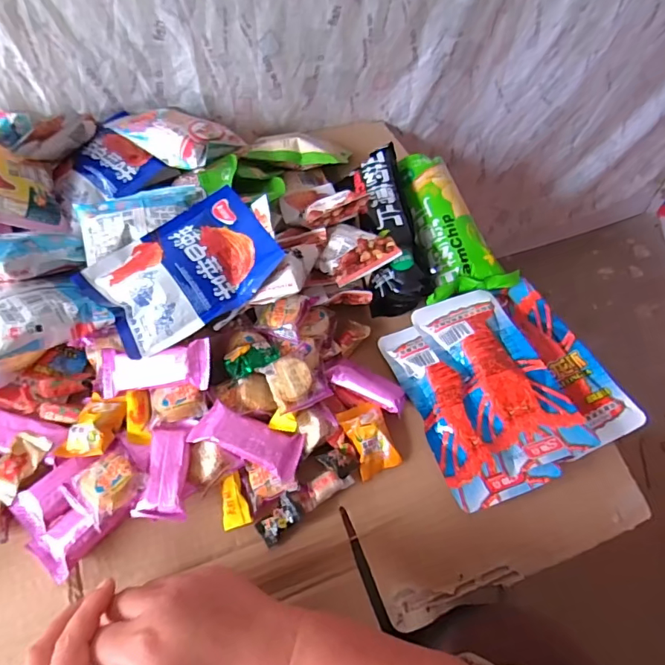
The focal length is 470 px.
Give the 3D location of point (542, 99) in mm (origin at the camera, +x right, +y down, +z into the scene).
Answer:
(357, -397, 796)

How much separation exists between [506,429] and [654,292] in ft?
3.15

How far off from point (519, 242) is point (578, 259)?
18.6cm

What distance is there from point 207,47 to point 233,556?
1.792 ft

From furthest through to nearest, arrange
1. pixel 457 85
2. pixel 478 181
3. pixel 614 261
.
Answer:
pixel 614 261 > pixel 478 181 > pixel 457 85

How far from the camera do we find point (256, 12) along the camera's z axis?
527 millimetres

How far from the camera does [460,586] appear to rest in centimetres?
41.0

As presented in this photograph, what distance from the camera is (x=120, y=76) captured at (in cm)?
55.0

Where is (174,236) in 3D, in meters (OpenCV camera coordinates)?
(-0.156, -0.095, 0.461)

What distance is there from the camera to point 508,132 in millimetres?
841

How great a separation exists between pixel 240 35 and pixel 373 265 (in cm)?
31.8

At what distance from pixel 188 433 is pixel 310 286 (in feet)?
0.65

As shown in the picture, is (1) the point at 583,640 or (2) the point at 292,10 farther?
(1) the point at 583,640

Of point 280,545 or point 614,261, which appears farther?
point 614,261

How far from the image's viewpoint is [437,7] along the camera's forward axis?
601 millimetres

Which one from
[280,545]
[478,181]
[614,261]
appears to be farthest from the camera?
[614,261]

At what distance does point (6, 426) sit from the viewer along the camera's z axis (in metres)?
0.42

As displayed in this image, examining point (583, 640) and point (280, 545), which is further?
point (583, 640)

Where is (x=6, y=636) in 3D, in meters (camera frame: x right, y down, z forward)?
(-0.248, 0.231, 0.356)

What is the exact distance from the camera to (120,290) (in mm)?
437

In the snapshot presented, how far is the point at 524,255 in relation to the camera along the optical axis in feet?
3.95

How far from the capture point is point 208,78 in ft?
1.90

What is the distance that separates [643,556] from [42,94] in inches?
44.28
